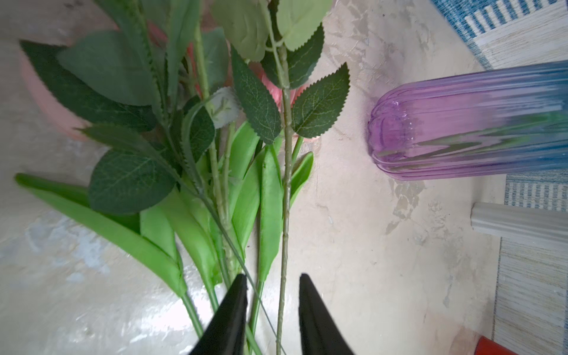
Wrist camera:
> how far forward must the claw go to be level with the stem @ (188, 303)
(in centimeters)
The forward offset of the stem @ (188, 303) from the gripper's fingertips along the gripper's pointing direction is 2.4 centimeters.
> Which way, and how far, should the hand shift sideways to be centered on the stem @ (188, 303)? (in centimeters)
Centering the tool tip on the stem @ (188, 303) calls for a sideways translation of 6.1 centimeters left.
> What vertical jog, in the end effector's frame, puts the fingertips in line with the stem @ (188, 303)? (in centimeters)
The TCP, moving up or down in the gripper's frame to center on the stem @ (188, 303), needs to go 5.4 centimeters down.
